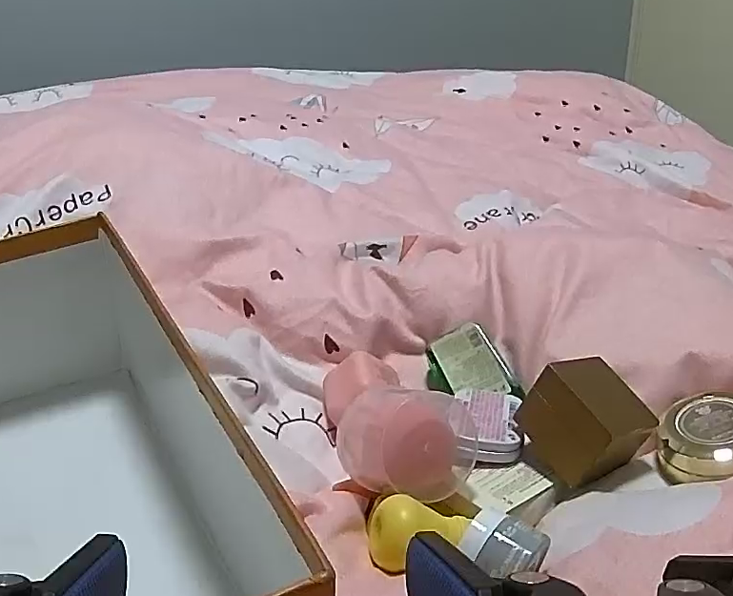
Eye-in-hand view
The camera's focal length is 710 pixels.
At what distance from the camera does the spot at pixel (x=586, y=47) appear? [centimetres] 250.4 centimetres.
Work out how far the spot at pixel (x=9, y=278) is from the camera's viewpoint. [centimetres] I'd estimate 37.2 centimetres.
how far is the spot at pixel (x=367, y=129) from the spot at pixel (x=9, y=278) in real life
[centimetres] ~73.5 centimetres
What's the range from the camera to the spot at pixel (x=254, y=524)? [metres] The spot at pixel (x=254, y=524) sits about 0.237 metres away.
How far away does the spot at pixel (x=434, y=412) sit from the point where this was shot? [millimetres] Around 370 millimetres.
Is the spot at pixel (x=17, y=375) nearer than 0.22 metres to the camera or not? no
